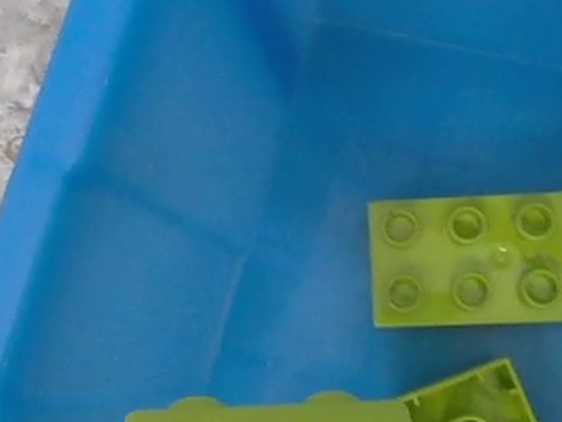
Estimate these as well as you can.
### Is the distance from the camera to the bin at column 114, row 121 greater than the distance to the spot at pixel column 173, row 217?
no

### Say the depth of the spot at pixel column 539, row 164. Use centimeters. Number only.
20.5

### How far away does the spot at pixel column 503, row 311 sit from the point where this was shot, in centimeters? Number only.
18.3

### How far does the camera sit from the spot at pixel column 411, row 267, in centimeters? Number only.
18.9

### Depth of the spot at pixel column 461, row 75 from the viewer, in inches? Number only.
8.3

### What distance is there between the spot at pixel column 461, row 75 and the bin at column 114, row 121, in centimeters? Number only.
12.3

